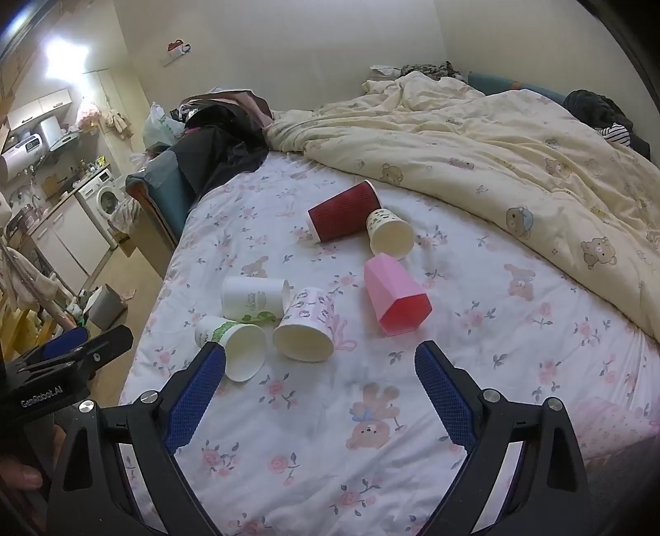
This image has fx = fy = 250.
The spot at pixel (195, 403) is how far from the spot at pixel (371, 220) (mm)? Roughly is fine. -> 363 mm
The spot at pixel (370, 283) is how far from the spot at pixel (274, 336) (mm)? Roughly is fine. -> 135 mm
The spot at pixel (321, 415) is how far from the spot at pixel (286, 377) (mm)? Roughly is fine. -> 66 mm
